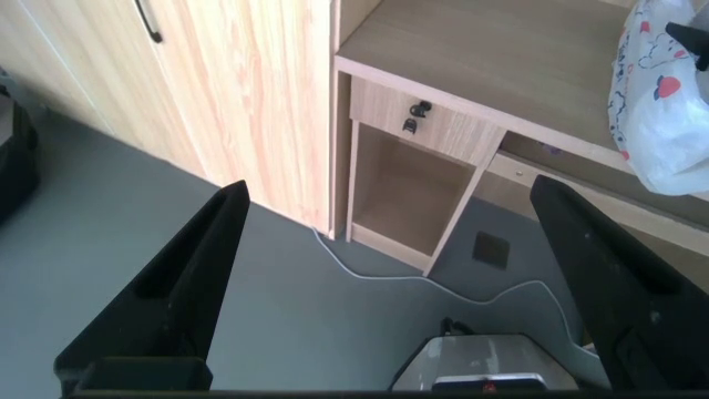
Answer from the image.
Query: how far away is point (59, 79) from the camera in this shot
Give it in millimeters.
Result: Point (59, 79) sits about 1079 millimeters away.
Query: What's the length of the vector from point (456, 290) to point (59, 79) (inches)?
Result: Just about 53.4 inches.
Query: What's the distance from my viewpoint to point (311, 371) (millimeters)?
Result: 973 millimeters or so.
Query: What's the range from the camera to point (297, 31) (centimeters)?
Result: Point (297, 31) sits about 60.6 centimeters away.
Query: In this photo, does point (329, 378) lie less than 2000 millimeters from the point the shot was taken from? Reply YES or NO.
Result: YES
